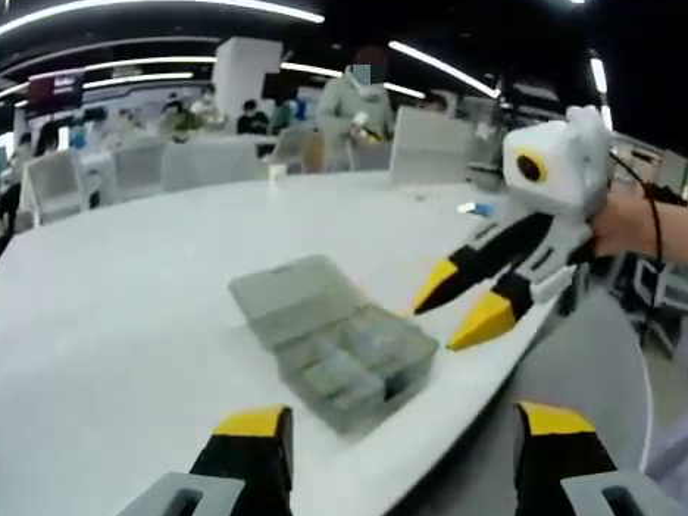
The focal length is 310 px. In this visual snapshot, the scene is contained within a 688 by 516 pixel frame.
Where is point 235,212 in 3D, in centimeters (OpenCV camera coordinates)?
(-33.0, -13.8, 90.4)

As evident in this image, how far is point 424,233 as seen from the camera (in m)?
0.866

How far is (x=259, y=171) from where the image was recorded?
1.339 metres

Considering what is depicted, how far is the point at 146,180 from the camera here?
1771 millimetres

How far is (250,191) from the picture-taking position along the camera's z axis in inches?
45.12

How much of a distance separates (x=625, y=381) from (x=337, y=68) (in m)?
6.097

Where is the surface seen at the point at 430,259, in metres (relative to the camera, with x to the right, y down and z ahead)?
(0.197, 0.002, 0.701)

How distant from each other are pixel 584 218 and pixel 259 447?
236 millimetres

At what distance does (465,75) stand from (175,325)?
584.7 centimetres

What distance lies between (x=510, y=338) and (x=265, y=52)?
604.6 cm

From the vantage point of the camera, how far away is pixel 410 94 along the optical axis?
5032mm

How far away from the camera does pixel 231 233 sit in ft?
2.448

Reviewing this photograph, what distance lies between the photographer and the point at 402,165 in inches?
53.00

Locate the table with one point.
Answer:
[119,299]

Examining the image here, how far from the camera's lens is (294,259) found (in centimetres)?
63.9

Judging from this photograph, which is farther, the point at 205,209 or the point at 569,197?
the point at 205,209

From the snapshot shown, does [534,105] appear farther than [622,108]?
Yes

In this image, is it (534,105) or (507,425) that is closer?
(507,425)
